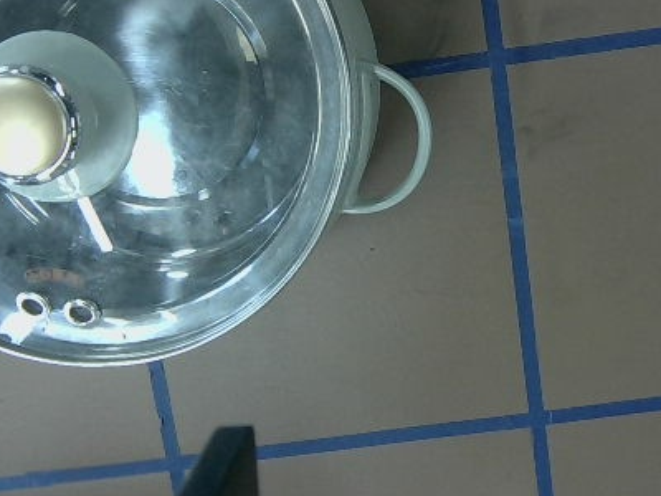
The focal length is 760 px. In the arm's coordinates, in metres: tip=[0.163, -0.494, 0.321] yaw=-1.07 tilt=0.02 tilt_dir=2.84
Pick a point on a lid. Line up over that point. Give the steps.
Lid: pixel (152, 123)
Going straight down, the gripper lands at: (454, 193)
Offset right in the picture ≈ -0.143 m
Offset up in the picture ≈ 0.055 m
Picture right, in the arm's axes = (cos(yaw), sin(yaw)) = (cos(-1.07), sin(-1.07)) = (0.480, -0.877)
Picture up, in the arm's axes = (-sin(yaw), cos(yaw)) = (0.877, 0.480)
Move = offset right × picture right + offset up × picture up = -0.143 × (0.480, -0.877) + 0.055 × (0.877, 0.480) = (-0.020, 0.152) m
New position = tip + move = (0.163, -0.494) + (-0.020, 0.152) = (0.143, -0.342) m
Length of the move = √((-0.020)² + 0.152²) = 0.153 m
Lined up before moving (within 0.02 m)? 0.153 ≥ 0.02, so no
